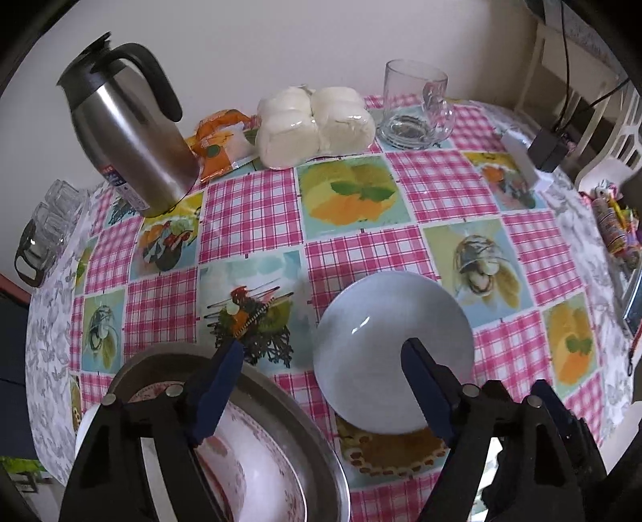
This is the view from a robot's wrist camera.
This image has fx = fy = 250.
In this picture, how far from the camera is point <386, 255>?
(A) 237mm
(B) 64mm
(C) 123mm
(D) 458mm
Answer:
(A)
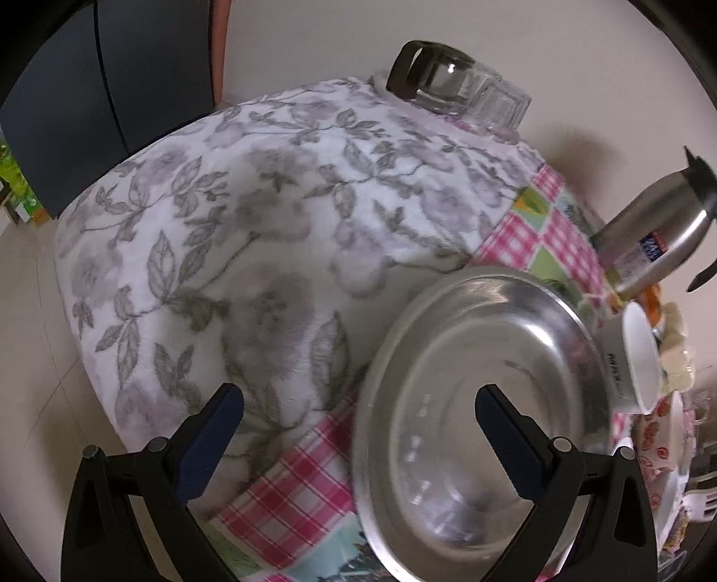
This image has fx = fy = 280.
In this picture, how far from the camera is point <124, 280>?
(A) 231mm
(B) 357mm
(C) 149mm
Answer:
(C)
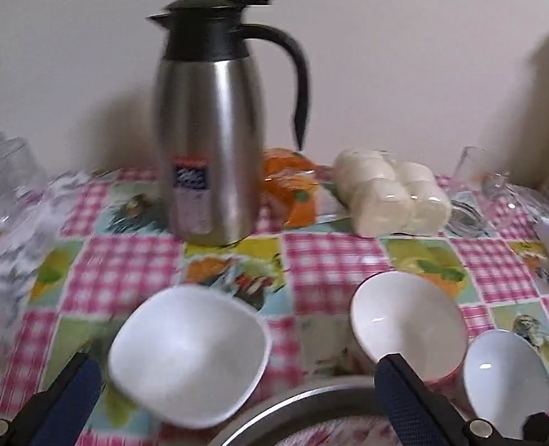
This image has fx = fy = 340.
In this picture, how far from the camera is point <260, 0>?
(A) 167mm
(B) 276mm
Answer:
(B)
